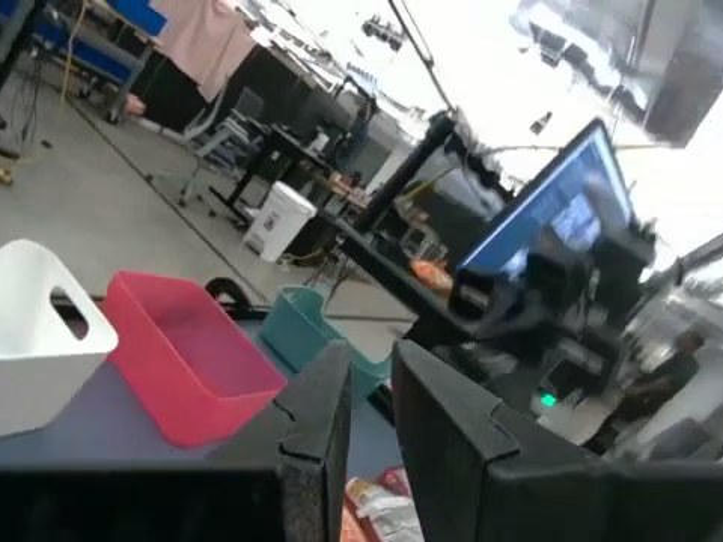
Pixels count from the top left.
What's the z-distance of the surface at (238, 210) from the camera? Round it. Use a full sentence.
The estimated depth of the surface at (238, 210) from the camera is 4.6 meters.
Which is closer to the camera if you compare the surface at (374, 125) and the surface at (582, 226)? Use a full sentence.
Depth-wise, of the surface at (374, 125) and the surface at (582, 226), the nearer is the surface at (582, 226).
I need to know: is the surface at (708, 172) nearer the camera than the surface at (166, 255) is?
no
